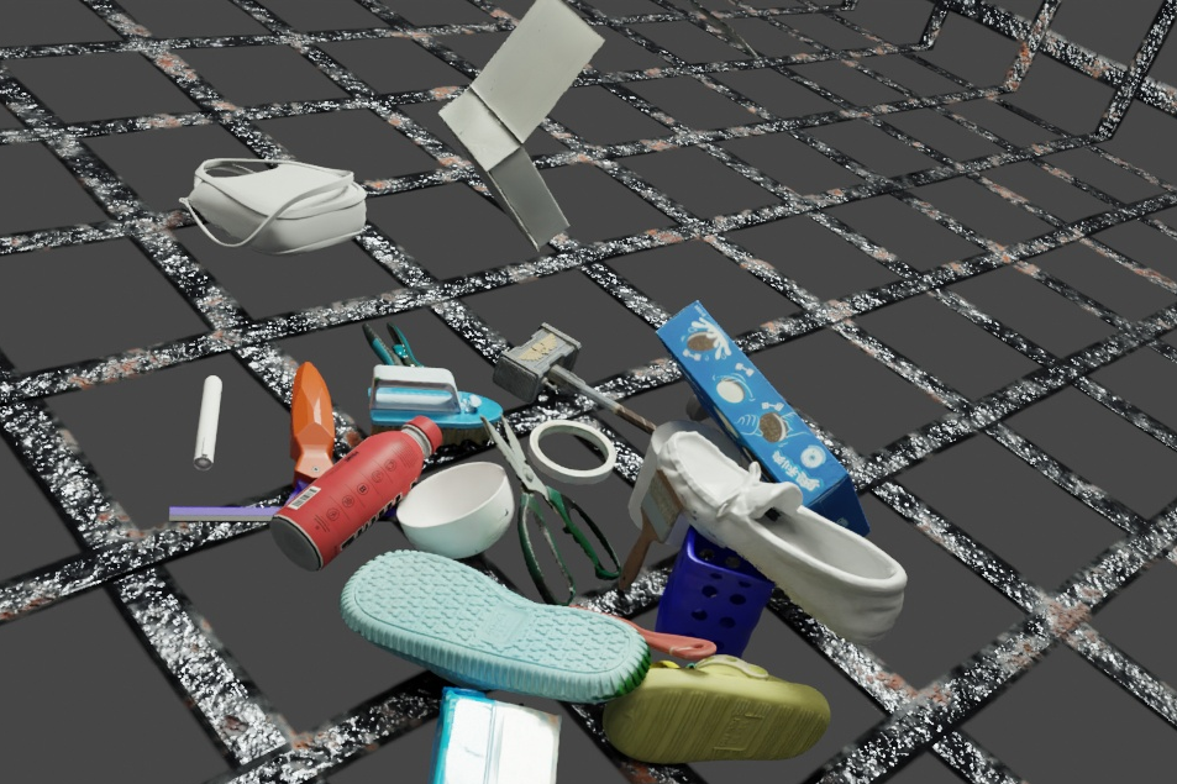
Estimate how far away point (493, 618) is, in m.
0.88
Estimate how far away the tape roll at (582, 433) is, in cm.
118.6
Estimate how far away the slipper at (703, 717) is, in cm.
91.7
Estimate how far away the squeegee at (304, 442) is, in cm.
107.6
